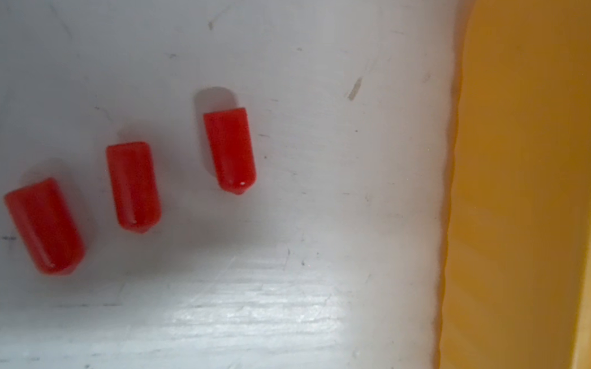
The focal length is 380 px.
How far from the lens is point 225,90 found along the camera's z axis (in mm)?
116

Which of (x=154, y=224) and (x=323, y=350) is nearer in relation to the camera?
(x=154, y=224)

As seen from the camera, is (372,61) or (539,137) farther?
(372,61)

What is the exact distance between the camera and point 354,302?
14.5cm

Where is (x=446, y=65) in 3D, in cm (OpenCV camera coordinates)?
(5.6, -4.1, 13.8)

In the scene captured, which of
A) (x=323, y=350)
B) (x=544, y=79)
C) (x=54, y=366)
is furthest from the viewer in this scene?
(x=323, y=350)

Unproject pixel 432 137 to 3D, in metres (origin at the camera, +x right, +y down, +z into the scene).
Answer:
(0.052, -0.017, 0.142)

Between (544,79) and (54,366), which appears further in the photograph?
(54,366)

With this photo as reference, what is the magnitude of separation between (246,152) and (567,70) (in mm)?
86

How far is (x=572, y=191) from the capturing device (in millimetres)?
87

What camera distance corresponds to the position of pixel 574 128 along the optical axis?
86 mm

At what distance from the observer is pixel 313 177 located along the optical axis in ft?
0.427

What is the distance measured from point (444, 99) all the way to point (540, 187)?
0.175ft

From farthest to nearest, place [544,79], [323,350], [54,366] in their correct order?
[323,350] > [54,366] > [544,79]

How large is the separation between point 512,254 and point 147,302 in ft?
0.367

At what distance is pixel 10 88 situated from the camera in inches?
3.94

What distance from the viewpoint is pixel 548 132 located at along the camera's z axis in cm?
9.5

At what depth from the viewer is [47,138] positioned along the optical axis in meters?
0.105

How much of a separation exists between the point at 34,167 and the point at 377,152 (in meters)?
0.104

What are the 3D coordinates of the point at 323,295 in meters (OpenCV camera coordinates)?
(0.011, 0.038, 0.140)

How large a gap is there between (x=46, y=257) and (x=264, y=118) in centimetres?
7.0

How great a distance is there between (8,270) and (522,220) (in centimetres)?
14.3

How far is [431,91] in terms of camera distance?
138mm
